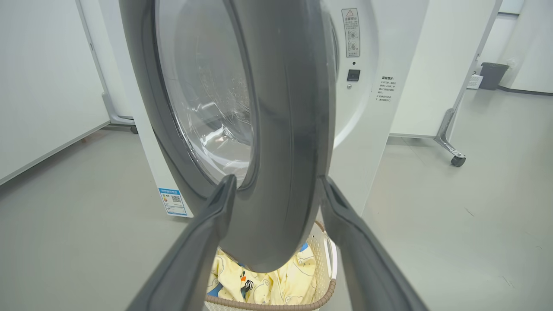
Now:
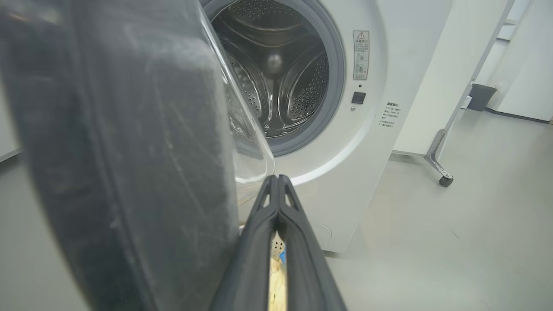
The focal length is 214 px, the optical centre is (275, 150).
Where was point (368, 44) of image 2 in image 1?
[358, 21]
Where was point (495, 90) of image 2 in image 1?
[507, 67]
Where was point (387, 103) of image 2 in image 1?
[382, 78]
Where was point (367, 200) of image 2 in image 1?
[372, 177]
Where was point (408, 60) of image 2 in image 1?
[399, 33]
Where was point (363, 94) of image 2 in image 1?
[358, 71]
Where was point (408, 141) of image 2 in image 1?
[415, 123]
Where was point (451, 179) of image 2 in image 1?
[463, 159]
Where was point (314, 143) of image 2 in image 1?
hidden
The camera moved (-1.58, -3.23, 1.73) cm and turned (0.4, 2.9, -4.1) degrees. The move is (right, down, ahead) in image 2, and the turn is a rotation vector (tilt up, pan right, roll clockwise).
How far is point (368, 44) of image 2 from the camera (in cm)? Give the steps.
Match in image 1: (358, 21)
Lens distortion: small
With the camera's turn undone = (358, 21) rotated by (-0.4, -2.9, 4.1) degrees = (354, 31)
Disparity in x = 354 - 368 = -14 px
Pixels from centre = 354 - 275 = 79 px
Depth = (focal length × move right - pixels from centre × move ahead) / disparity = (214 × (-1.58) - 79 × 1.73) / (-14) = (-338.12 - 136.67) / (-14) = -474.79 / (-14) = 33.9 cm
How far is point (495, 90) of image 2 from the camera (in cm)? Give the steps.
Match in image 1: (507, 67)
Lens distortion: too large to triangulate
Estimated depth ≈ 257.3 cm
